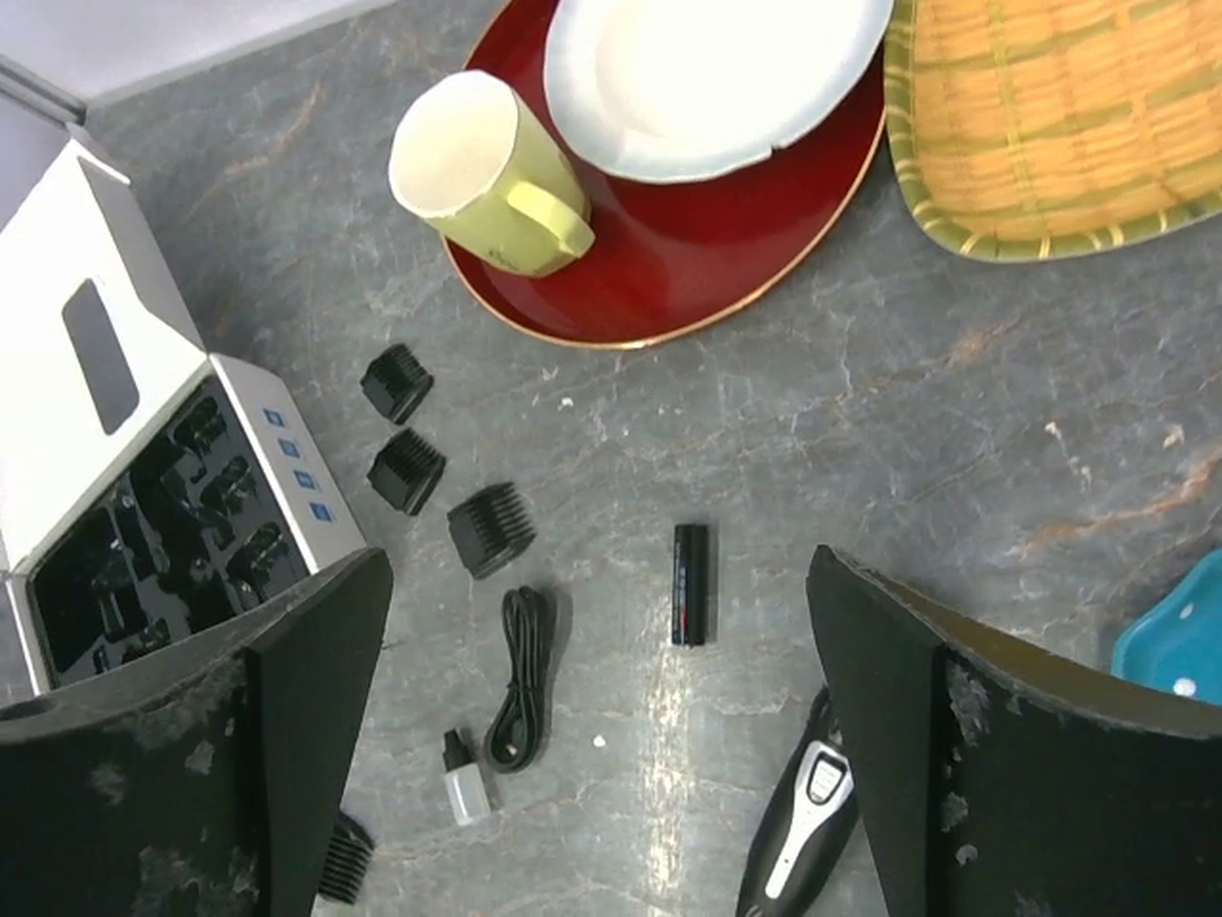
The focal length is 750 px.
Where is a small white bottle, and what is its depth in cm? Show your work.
Pixel: (464, 784)
Opposite edges: (449, 733), (475, 821)
Size in the image = sqrt((475 - 449)^2 + (821 - 733)^2) = 92 px
Actual size ≈ 5.3 cm
Distance = focal length * actual size / size in the image = 750 * 5.3 / 92 = 43.2 cm
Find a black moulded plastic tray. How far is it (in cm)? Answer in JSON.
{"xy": [184, 545], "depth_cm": 53.5}
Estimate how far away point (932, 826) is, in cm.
9.4
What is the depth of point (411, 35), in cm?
59.3
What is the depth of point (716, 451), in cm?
42.5
